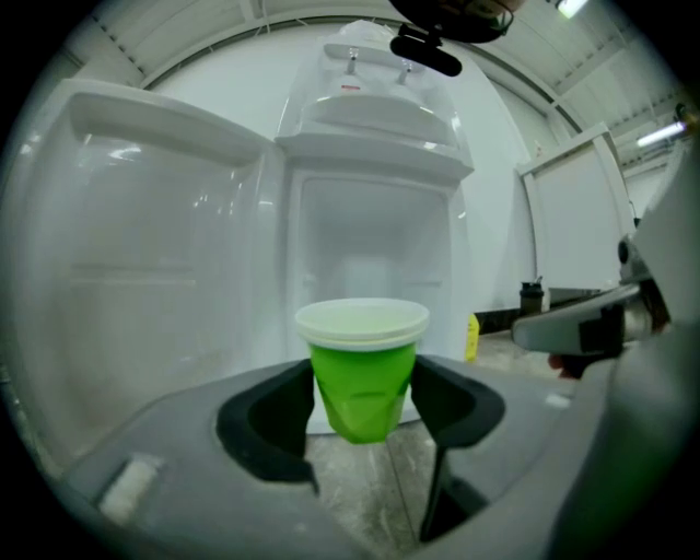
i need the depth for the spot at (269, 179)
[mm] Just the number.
162

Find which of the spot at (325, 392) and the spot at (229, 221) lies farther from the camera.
spot at (229, 221)

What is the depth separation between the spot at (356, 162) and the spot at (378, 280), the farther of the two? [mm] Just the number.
158

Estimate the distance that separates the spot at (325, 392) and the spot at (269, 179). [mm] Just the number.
213

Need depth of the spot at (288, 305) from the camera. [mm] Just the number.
187

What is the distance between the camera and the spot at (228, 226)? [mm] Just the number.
148

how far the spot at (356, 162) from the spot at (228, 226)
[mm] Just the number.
182

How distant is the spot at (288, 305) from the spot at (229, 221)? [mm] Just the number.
116

